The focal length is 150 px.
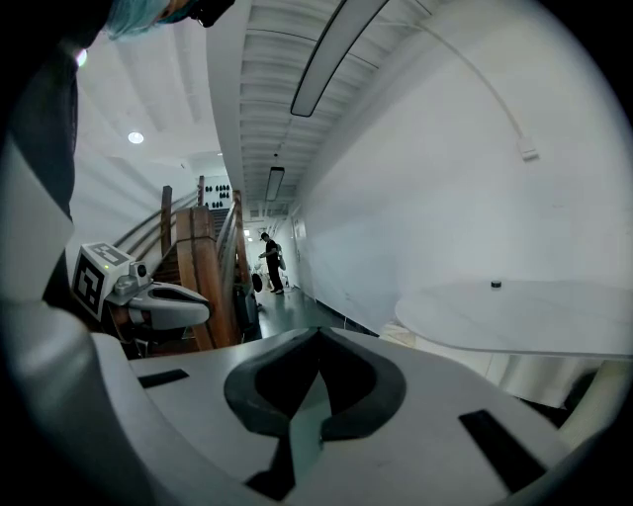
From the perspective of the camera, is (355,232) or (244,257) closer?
(355,232)

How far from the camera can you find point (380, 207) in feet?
3.875

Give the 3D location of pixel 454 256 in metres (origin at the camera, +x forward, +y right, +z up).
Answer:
(0.688, 0.778, -0.017)

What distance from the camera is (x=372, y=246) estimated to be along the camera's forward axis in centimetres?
133.9

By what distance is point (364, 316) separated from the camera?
5.142ft

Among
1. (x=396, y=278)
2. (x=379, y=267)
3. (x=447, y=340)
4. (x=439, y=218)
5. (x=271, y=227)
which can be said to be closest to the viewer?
(x=447, y=340)

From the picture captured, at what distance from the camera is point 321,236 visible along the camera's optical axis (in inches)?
91.31

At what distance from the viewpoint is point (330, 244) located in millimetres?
2084

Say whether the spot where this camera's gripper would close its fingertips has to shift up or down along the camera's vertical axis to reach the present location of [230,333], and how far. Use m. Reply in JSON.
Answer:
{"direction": "down", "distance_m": 0.376}

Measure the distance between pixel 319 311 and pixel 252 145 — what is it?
2.764 m

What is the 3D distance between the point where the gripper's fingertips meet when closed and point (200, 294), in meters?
0.713

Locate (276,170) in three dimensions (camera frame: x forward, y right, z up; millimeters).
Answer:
(1940, -613, 1193)

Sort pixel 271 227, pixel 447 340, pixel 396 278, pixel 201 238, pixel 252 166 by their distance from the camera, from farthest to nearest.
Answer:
pixel 271 227
pixel 252 166
pixel 396 278
pixel 201 238
pixel 447 340

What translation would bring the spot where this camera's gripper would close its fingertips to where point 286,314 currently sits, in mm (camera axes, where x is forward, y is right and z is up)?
(2412, -578, -1037)

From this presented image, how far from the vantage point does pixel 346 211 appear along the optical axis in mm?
1636

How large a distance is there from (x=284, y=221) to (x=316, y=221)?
2.206 m

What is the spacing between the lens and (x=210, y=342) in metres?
0.561

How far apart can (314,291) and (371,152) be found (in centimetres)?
256.5

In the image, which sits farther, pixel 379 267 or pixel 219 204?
pixel 219 204

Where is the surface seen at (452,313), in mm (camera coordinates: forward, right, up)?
(382, 445, -202)

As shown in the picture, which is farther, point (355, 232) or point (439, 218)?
point (355, 232)

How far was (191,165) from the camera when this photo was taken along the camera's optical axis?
355.7 centimetres

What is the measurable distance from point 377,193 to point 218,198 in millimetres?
6467

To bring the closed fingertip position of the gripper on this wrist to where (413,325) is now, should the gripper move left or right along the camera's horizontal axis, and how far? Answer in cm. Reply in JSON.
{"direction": "right", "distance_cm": 30.0}

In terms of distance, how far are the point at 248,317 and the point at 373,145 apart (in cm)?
240.3

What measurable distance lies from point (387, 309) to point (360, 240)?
28.12 inches

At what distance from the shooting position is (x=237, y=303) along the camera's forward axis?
175.1cm
